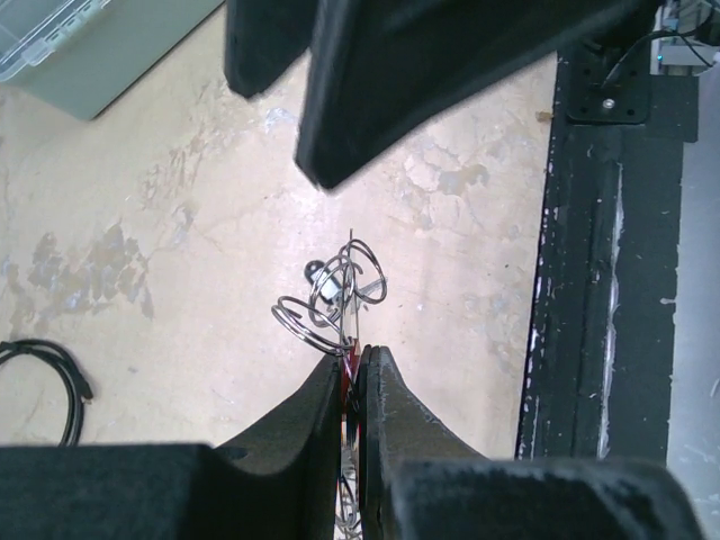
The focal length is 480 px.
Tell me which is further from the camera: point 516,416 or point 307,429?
point 516,416

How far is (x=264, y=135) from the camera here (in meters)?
0.516

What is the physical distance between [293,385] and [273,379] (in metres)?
0.019

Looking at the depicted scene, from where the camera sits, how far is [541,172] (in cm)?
43.9

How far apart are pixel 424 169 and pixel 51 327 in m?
0.420

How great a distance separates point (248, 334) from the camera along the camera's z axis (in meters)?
0.467

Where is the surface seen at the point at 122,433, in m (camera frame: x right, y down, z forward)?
(-0.228, 0.157, 0.473)

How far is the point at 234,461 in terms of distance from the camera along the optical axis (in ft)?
0.230

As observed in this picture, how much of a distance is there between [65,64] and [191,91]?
0.119m

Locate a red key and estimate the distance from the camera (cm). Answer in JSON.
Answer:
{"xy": [352, 363], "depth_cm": 14.0}

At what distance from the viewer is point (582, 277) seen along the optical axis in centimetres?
40.5

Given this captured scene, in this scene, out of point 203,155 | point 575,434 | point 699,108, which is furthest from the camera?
point 203,155

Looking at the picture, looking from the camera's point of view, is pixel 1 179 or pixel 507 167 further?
pixel 1 179

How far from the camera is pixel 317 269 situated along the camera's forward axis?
18.30 inches

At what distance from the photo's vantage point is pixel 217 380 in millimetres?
463

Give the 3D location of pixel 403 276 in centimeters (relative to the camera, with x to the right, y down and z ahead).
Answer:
(4.1, 0.6, 44.6)

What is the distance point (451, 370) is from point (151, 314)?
303mm

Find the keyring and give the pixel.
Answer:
(334, 298)

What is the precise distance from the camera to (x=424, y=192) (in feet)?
1.510
